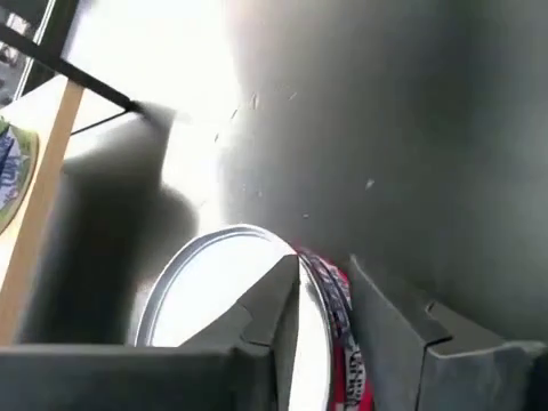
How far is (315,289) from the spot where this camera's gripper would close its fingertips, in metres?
0.008

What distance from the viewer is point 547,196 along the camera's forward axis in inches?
4.10

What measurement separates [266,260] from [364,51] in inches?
4.13

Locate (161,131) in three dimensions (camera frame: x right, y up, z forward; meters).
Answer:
(-0.073, 0.048, 0.247)

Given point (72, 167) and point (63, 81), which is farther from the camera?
point (72, 167)

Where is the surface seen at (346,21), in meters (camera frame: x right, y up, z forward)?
(0.035, 0.088, 0.175)

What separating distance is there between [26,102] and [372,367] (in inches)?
12.43

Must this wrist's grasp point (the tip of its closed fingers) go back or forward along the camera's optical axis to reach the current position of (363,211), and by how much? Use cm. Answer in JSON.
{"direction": "forward", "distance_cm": 3.1}

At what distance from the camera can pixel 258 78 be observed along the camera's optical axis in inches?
7.96

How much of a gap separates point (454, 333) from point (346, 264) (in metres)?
0.08

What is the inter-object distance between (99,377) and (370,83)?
0.15 metres

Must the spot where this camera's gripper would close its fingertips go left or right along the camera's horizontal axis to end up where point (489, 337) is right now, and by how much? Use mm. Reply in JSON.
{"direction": "right", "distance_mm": 20}

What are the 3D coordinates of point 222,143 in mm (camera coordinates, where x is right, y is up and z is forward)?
(-28, 34, 205)

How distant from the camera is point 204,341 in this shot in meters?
0.06

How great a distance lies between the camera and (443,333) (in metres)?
0.06

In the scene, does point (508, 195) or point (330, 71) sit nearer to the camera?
point (508, 195)

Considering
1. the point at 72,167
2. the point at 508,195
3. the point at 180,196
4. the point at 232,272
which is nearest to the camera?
the point at 508,195

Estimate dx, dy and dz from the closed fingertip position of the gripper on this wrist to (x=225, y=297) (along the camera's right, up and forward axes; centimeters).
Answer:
(-3.3, -1.2, 2.3)

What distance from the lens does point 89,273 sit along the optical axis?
0.25 meters

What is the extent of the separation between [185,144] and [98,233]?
9.2 cm

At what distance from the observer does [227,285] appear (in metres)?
0.13

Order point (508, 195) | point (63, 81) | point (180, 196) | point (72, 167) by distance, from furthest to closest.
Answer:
point (72, 167), point (63, 81), point (180, 196), point (508, 195)

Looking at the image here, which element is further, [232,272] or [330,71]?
[330,71]

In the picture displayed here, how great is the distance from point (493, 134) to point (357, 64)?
6.9 cm

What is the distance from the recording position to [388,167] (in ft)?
0.46

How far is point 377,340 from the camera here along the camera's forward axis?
0.08 m

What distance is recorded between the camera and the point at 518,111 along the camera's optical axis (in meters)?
0.12
